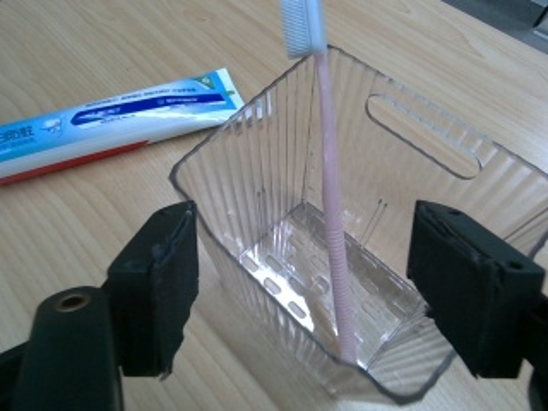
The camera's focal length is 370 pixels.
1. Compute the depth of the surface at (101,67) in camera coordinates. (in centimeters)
32.4 centimeters from the camera.
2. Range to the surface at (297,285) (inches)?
Roughly 8.8 inches from the viewpoint.
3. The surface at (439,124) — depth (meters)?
Depth: 0.143 meters.
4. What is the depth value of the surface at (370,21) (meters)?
About 0.359 meters from the camera.
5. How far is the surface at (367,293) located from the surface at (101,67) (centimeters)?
They're about 28.8 centimeters apart.
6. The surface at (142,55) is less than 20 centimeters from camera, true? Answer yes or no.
No
